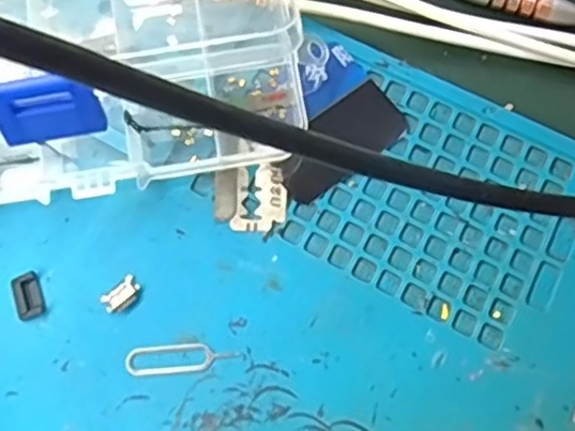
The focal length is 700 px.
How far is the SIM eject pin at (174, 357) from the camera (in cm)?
20.3
